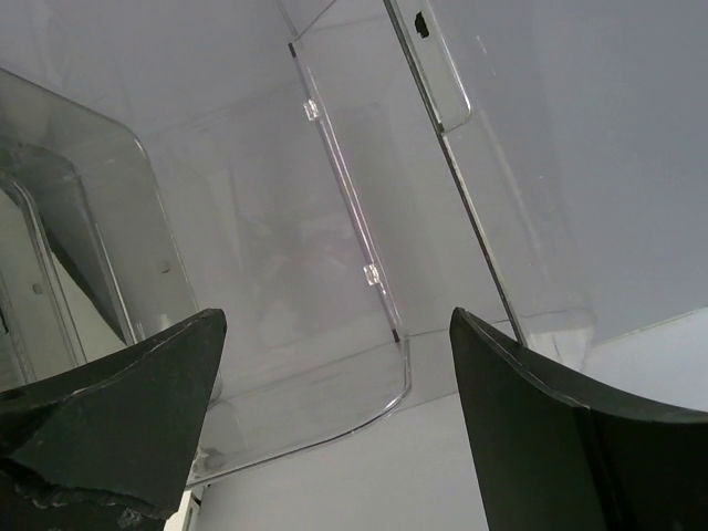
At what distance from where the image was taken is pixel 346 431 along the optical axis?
0.193 meters

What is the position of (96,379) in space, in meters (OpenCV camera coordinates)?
(-0.050, 0.021, 0.084)

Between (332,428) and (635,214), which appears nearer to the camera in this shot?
(332,428)

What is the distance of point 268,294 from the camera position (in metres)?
0.352

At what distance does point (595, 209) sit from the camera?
0.471 m

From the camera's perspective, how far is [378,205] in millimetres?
481

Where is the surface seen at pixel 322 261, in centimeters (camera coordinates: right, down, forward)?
(-2.5, -0.8, 34.0)

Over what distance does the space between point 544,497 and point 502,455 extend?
22 mm

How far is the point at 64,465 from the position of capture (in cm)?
6.9

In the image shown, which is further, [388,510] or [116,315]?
[388,510]

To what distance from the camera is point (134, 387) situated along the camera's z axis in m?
0.090

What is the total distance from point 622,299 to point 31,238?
628 millimetres

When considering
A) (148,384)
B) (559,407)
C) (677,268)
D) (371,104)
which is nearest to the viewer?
(559,407)

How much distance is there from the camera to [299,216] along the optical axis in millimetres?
342

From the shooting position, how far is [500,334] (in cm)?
12.0

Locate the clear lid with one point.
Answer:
(333, 221)

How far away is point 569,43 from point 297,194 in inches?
11.07

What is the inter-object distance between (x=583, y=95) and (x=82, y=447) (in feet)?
1.574
